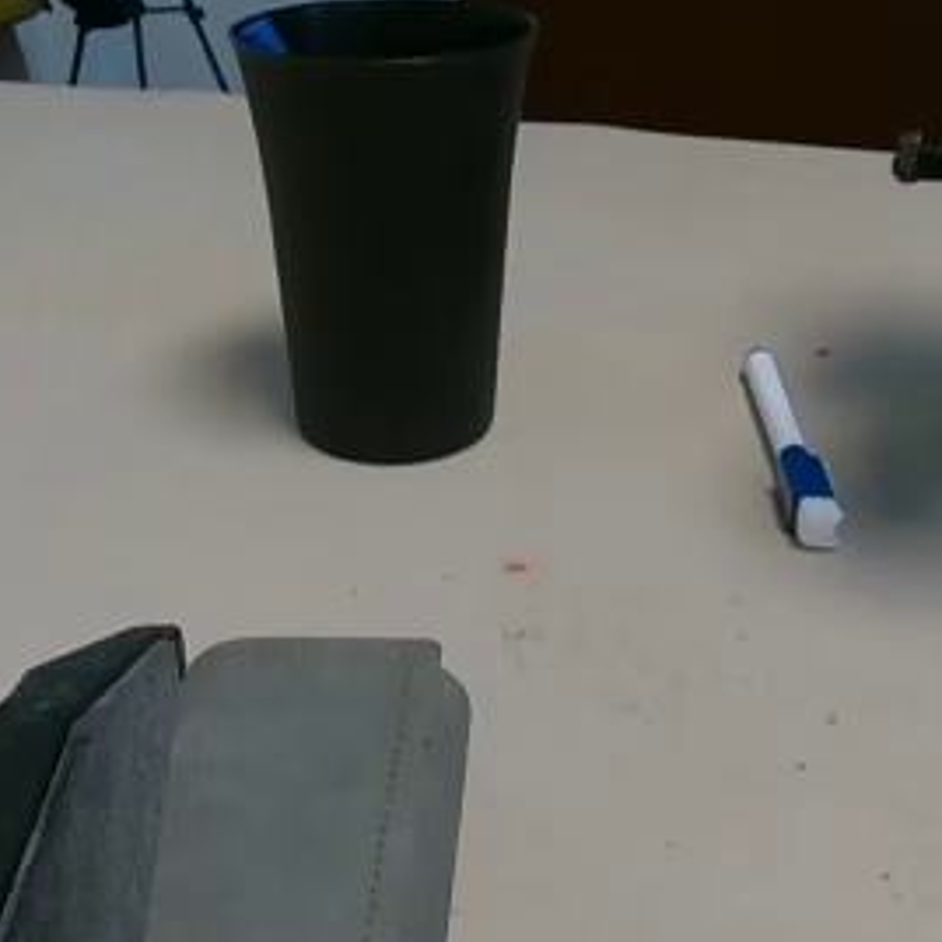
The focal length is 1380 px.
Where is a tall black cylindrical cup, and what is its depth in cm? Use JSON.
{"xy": [383, 99], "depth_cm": 32.7}
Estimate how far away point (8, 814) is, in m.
0.087
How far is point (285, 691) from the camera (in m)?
0.258
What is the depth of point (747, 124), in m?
2.104
